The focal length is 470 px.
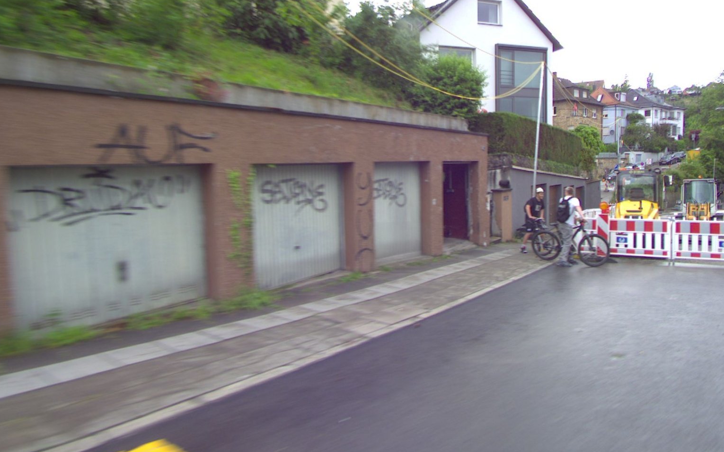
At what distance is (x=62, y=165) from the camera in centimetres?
518

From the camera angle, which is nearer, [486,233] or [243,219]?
[243,219]

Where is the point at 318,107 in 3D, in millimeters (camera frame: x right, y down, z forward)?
(-774, -2064, 8455)

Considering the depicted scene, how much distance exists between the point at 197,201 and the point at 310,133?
2107 mm

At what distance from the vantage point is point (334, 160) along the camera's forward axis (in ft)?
26.5

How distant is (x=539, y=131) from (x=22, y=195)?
578 inches

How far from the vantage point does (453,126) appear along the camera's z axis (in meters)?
12.7

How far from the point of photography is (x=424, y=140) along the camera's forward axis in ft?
34.4

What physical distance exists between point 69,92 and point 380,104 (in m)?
6.82

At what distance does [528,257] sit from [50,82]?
10100 mm

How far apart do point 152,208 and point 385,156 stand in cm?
461

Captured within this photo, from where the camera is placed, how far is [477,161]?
1317 centimetres

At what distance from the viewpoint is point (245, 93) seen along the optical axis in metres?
7.19

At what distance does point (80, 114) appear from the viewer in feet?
16.5

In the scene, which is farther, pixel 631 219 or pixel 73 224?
pixel 631 219

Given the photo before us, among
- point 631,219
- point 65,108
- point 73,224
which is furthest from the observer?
point 631,219

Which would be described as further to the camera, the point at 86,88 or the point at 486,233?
the point at 486,233

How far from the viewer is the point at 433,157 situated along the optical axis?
1088cm

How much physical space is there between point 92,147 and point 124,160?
357 mm

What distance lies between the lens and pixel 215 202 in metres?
6.39

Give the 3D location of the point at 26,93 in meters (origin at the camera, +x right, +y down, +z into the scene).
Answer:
(-3.23, -1.23, 4.65)

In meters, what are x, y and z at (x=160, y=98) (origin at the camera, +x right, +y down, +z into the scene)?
(-2.37, -1.45, 5.60)

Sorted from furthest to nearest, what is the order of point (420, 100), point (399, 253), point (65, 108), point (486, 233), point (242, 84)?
point (420, 100), point (486, 233), point (399, 253), point (242, 84), point (65, 108)
